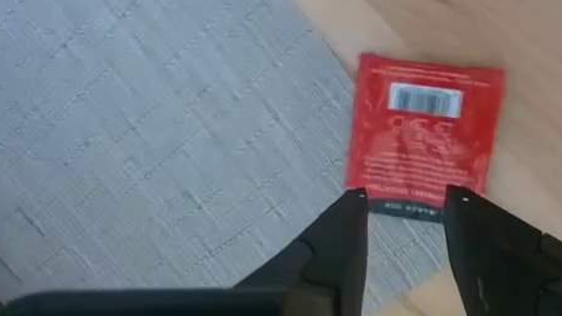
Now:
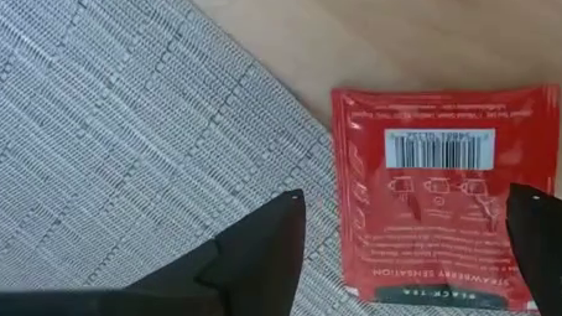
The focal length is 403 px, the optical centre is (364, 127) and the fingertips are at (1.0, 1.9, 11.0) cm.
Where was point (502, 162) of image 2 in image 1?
[463, 114]
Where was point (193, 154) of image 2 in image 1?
[253, 87]
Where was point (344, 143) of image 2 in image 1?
[363, 90]
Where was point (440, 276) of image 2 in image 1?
[412, 194]
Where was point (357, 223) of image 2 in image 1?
[361, 148]
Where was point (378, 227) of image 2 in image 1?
[375, 151]
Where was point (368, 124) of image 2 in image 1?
[381, 78]
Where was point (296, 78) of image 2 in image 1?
[337, 41]
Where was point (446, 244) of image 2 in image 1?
[419, 169]
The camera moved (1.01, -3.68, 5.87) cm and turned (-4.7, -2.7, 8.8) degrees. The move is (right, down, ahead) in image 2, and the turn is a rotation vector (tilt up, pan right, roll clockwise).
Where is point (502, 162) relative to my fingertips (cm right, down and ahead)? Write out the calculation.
Same point in image 1: (463, 114)
Lens distortion: small
With the camera's turn undone = (463, 114) rotated by (4.7, 2.7, -8.8) degrees = (478, 64)
Shift in y = 64 - 162 = -98 px
Pixels from centre = 64 - 127 = -63 px
Depth = (focal length * move down - pixels from centre * move ahead) / shift = (403 * (-3.68) - (-63) * 5.87) / (-98) = (-1483.04 - (-369.81)) / (-98) = -1113.23 / (-98) = 11.4 cm
Right of the camera = (x - centre x) * depth / focal length = (502 - 364) * 11.4 / 403 = 3.9 cm
Down from the camera = (y - centre y) * depth / focal length = (162 - 127) * 11.4 / 403 = 1.0 cm
Offset = (right, down, depth) - fingertips = (3.9, 1.0, 11.4) - (1.0, 1.9, 11.0) = (2.9, -0.9, 0.4) cm
Would closing now pinch that exact spot? maybe
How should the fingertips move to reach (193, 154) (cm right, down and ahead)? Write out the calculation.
Same point in image 1: (253, 87)
Lens distortion: small
With the camera's turn undone = (253, 87) rotated by (4.7, 2.7, -8.8) degrees = (265, 70)
Shift in y = 70 - 154 = -84 px
Pixels from centre = 70 - 127 = -57 px
Depth = (focal length * move down - pixels from centre * move ahead) / shift = (403 * (-3.68) - (-57) * 5.87) / (-84) = (-1483.04 - (-334.59)) / (-84) = -1148.45 / (-84) = 13.7 cm
Right of the camera = (x - centre x) * depth / focal length = (193 - 364) * 13.7 / 403 = -5.8 cm
Down from the camera = (y - centre y) * depth / focal length = (154 - 127) * 13.7 / 403 = 0.9 cm
Offset = (right, down, depth) - fingertips = (-5.8, 0.9, 13.7) - (1.0, 1.9, 11.0) = (-6.8, -1.0, 2.7) cm
Would closing now pinch that exact spot? no
